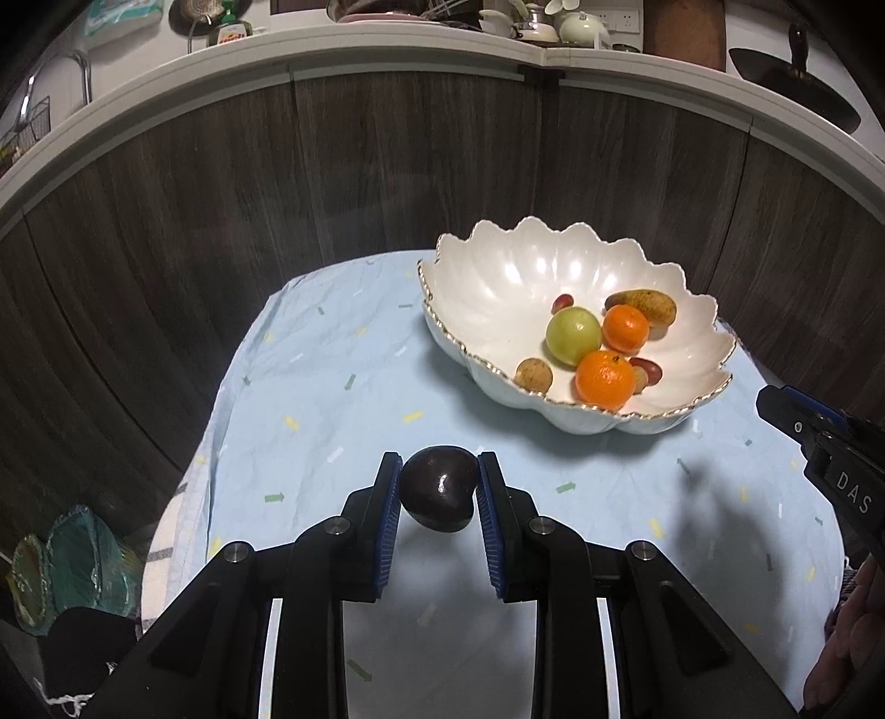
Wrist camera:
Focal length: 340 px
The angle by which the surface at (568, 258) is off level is 49°.
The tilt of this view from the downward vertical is 47°.
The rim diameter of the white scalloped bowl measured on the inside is 27.5 cm.
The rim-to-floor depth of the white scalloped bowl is 6.4 cm.
